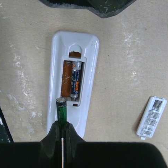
(1) If you measured straight from the white battery cover at x=152, y=117 to the white remote control at x=91, y=70 with a ruler, what would you get?
Solution: ~0.114 m
(2) How far into the scene is the orange label at x=76, y=85, counting from the camera?
Solution: ~0.166 m
(3) Tell me which of the green battery at x=61, y=110 and the white battery cover at x=152, y=117 is more distant from the lens.
Solution: the white battery cover
(4) From the camera, how far is the white remote control at x=91, y=70?
Solution: ~0.164 m
(5) Please determine how far apart the surface at x=150, y=22 and the green battery at x=61, y=110 are.
Solution: ~0.132 m
(6) What's the length of the vector from the surface at x=2, y=85 to the orange label at x=76, y=85?
Solution: ~0.091 m
